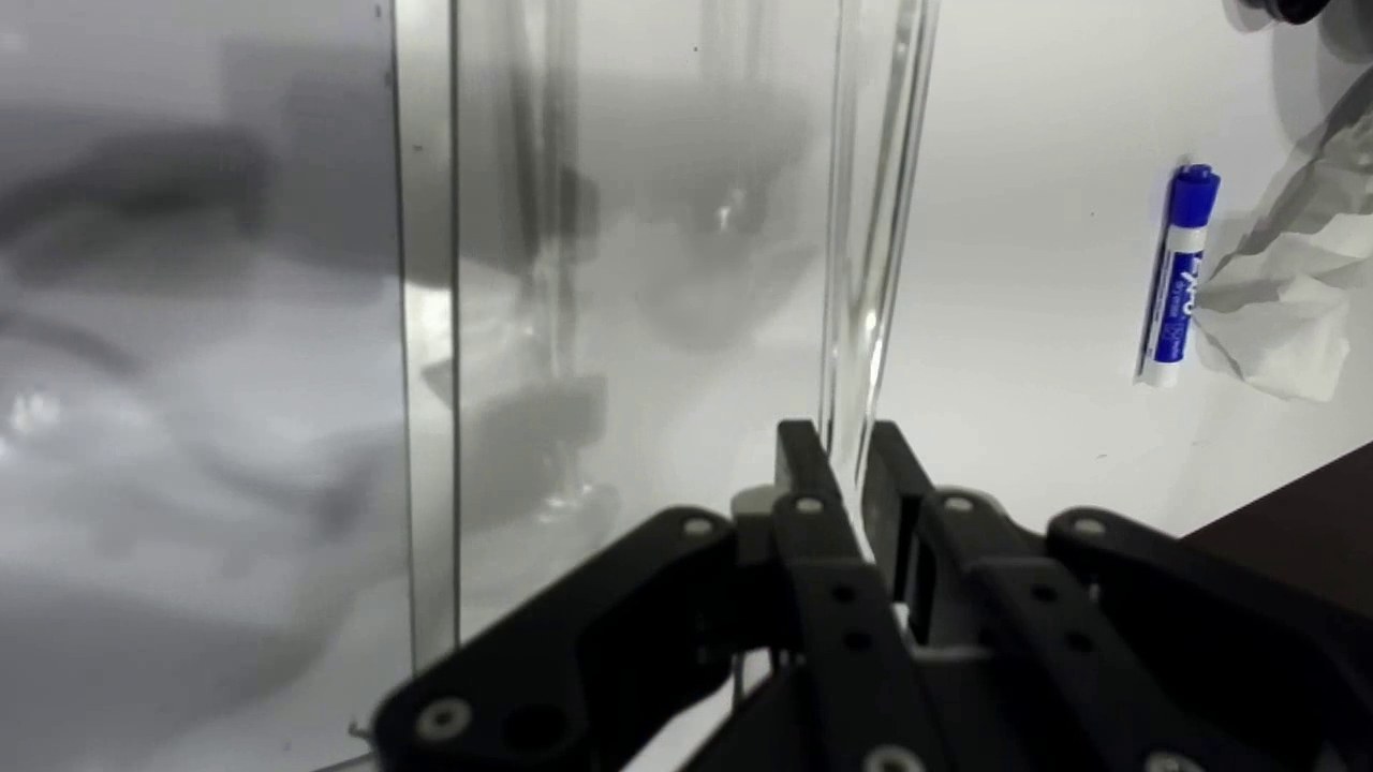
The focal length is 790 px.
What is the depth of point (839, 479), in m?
0.318
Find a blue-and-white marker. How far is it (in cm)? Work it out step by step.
Position in the image: (1176, 279)
Edge pixels: (1154, 384), (1198, 163)
Apparent size = √((1198 − 1154)² + (384 − 163)²) = 225 px
Physical size ≈ 11.8 cm
Distance from the camera = focal length × physical size / apparent size = 790 × 11.8 / 225 = 41.4 cm
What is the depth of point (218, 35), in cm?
15.1
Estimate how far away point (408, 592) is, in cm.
22.0
